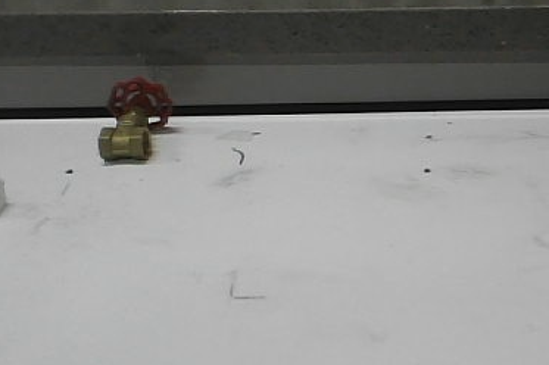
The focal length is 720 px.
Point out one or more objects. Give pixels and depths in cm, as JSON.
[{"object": "brass valve red handwheel", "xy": [142, 108], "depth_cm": 60.2}]
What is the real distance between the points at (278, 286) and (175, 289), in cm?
5.9
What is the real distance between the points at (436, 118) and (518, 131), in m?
0.076
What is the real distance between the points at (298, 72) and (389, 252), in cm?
26.4
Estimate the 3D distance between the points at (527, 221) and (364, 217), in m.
0.108
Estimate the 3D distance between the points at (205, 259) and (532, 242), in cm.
20.2
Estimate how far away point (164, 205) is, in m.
0.504
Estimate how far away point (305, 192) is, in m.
0.522
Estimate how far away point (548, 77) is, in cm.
65.6
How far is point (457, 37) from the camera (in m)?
0.625
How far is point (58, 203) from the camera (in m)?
0.511
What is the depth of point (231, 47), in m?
0.628
